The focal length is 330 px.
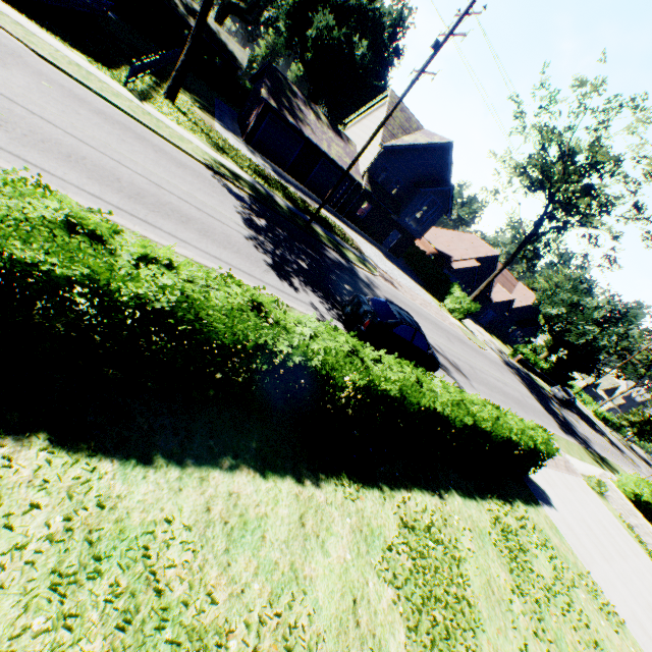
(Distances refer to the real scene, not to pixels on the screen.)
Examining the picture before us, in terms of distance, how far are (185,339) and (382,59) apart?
7476cm

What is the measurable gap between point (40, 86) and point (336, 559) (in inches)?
576

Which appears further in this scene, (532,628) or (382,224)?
(382,224)

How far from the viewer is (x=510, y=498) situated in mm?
10383

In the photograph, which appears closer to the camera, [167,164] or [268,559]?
[268,559]

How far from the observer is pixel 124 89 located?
14.9m

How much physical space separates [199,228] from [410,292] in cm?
1903

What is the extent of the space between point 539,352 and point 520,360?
17.9 meters

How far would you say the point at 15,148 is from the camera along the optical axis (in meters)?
6.93

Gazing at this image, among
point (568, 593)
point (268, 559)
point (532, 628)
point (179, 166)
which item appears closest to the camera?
point (268, 559)

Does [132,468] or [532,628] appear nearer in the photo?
[132,468]

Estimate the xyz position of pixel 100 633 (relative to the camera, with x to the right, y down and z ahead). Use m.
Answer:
(-1.97, 2.68, 2.84)

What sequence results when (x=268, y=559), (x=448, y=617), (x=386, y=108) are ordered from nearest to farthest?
(x=268, y=559), (x=448, y=617), (x=386, y=108)

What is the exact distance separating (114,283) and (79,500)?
2352 millimetres

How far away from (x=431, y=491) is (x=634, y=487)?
1984 cm

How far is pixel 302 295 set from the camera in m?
11.3

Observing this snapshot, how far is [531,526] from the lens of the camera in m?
10.0

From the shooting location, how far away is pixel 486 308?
45.4 m

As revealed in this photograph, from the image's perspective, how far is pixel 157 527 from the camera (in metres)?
3.71

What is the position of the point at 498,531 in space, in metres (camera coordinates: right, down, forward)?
(4.52, 5.37, 8.53)

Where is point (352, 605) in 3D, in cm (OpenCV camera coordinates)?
(38, 389, 454)

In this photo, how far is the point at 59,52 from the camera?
12.7 m

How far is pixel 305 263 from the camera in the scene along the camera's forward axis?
1407cm
